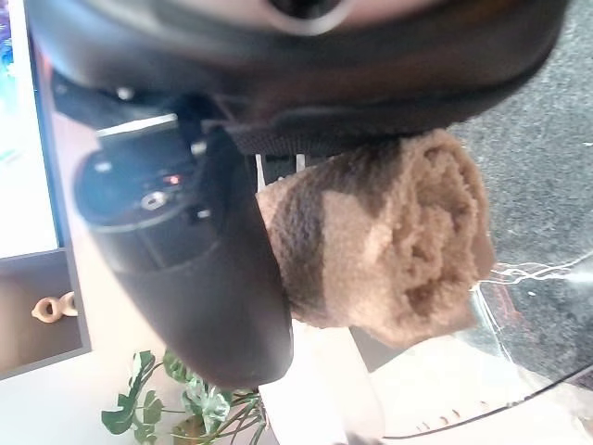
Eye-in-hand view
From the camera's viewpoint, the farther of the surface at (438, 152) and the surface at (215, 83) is the surface at (438, 152).
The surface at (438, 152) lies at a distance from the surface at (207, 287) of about 2.5 in.
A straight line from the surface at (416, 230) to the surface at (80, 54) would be 2.9 in long.
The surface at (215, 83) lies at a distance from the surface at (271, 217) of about 1.8 in.
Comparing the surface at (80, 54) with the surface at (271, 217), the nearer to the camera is the surface at (80, 54).
